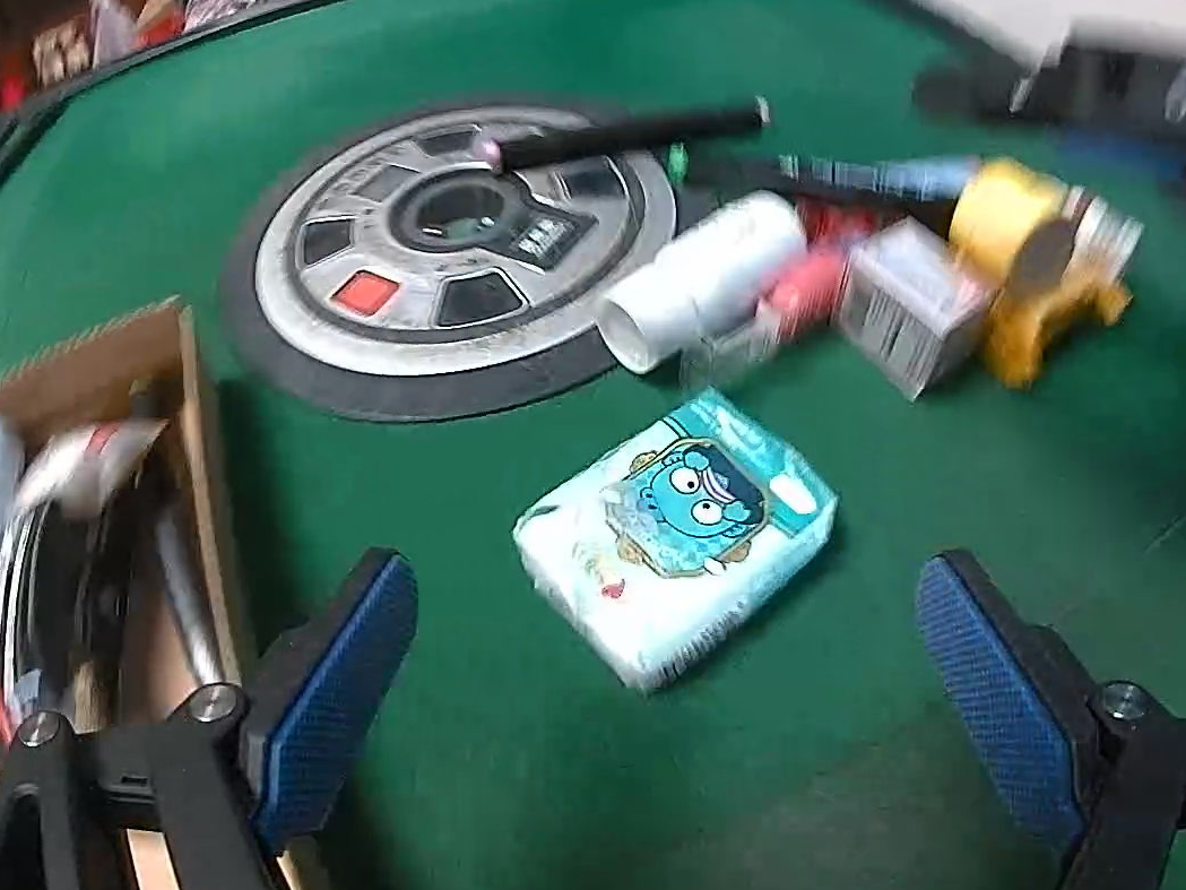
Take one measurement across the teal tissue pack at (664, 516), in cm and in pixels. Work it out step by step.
Real size ≈ 5.7 cm
Edges: (610, 450), (750, 620)
Size in pixels = sqrt((750 - 610)^2 + (620 - 450)^2) = 220 px
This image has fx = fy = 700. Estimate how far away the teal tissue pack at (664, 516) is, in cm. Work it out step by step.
Depth = focal length * real size / size in pixels = 700 * 5.7 / 220 = 18.1 cm
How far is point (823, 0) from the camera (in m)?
0.503
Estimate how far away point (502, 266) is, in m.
0.260
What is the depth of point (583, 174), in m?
0.304
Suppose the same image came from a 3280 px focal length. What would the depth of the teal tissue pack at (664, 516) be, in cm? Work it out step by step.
Depth = focal length * real size / size in pixels = 3280 * 5.7 / 220 = 85.0 cm
